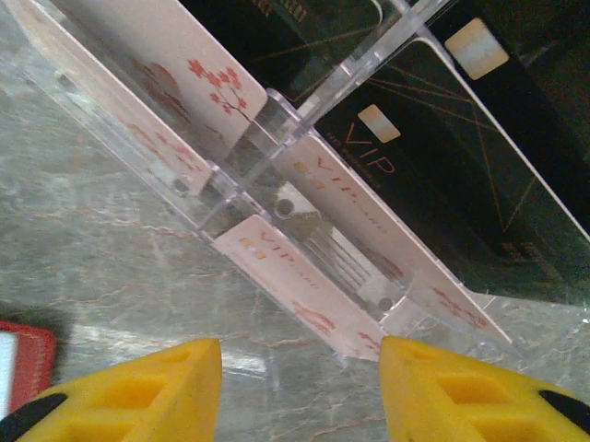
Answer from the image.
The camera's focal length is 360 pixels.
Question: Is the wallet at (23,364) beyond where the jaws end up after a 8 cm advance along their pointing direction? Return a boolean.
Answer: False

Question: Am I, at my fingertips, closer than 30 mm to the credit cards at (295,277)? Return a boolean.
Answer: False

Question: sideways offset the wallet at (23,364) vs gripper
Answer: 12.1 cm to the left

